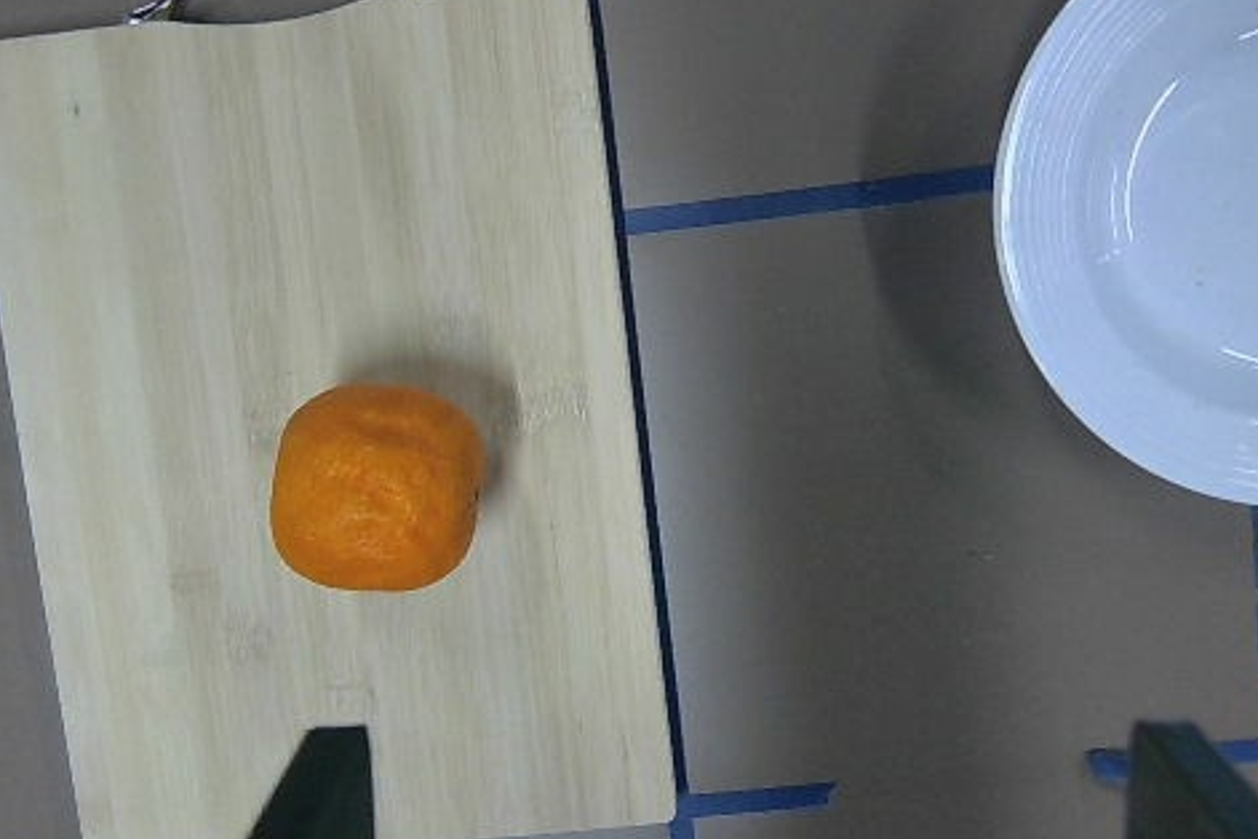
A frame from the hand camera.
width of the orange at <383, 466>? 6.8 cm
